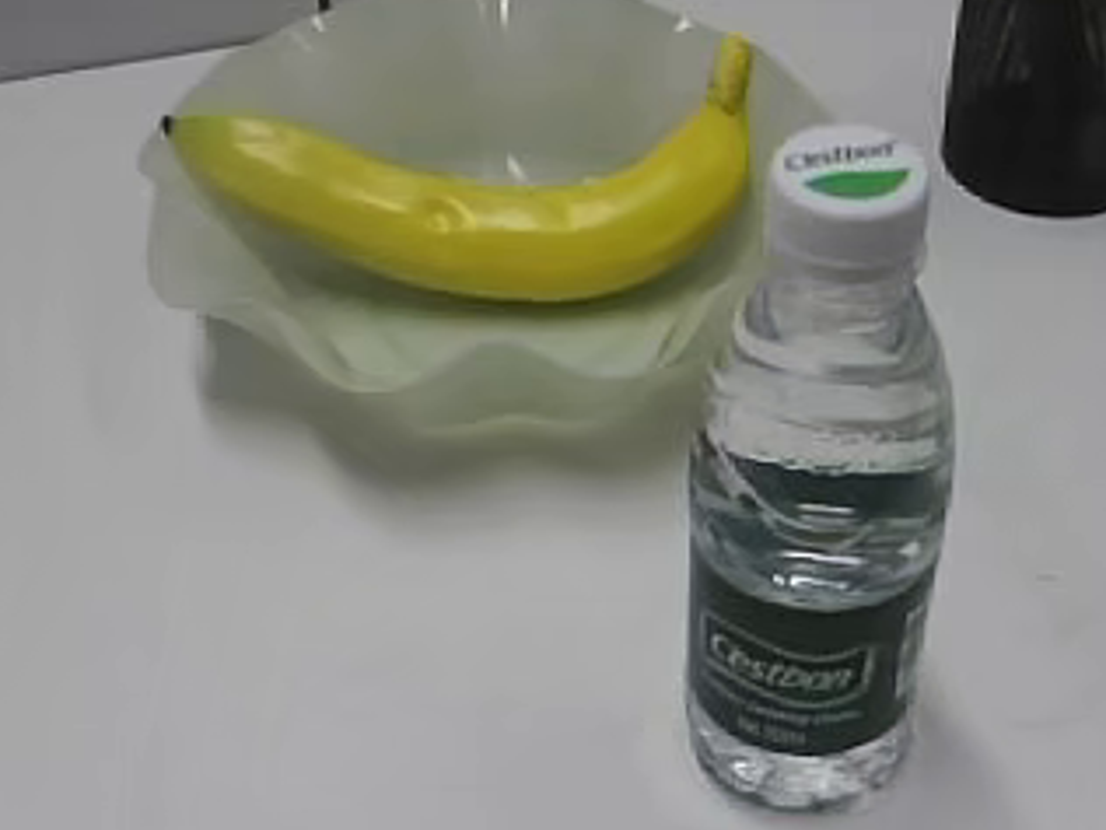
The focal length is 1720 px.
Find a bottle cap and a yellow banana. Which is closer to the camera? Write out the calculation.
Bottle cap: pixel (845, 180), depth ≈ 32.1 cm
Yellow banana: pixel (449, 232), depth ≈ 53.3 cm
Comparison: 32.1 < 53.3
Closer to the camera: bottle cap
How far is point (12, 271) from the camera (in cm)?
56.4
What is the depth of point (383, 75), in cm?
58.5
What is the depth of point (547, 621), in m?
0.472
